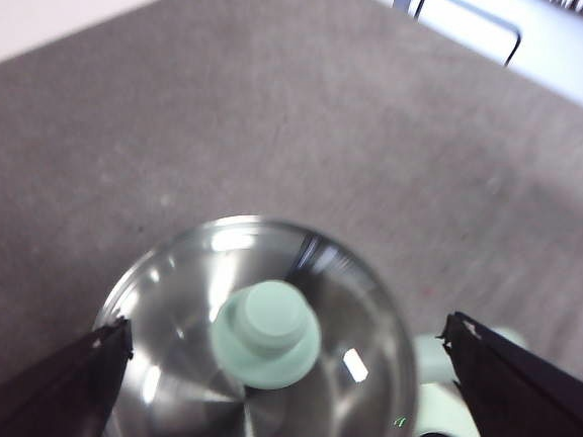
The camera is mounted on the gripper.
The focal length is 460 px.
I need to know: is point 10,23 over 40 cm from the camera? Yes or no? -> yes
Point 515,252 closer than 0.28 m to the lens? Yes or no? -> no
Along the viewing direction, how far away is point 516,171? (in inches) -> about 22.3 in
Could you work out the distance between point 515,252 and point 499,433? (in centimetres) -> about 43.4 cm
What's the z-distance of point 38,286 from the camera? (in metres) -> about 0.373 m
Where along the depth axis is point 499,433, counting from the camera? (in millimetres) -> about 97 mm
